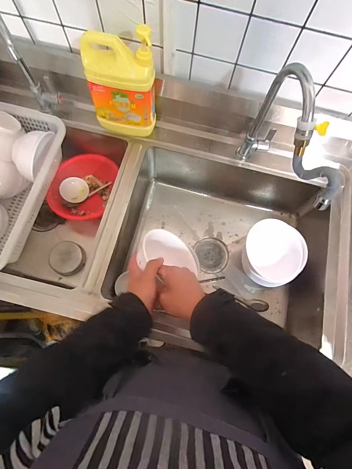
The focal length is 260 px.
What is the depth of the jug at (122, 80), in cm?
56.4
